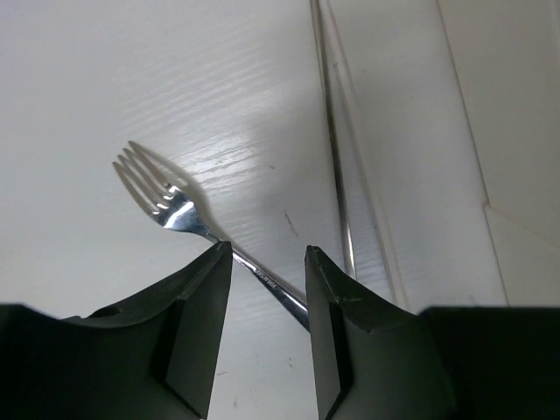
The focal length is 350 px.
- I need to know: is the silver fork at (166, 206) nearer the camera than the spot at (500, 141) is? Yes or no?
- No.
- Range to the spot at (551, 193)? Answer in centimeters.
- 17.1 centimeters.
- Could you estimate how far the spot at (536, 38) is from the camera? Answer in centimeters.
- 15.1 centimeters.
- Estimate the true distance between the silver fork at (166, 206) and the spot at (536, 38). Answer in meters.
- 0.196 meters.
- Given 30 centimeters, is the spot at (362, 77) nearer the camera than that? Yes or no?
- Yes.
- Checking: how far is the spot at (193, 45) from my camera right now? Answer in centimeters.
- 16.6 centimeters.
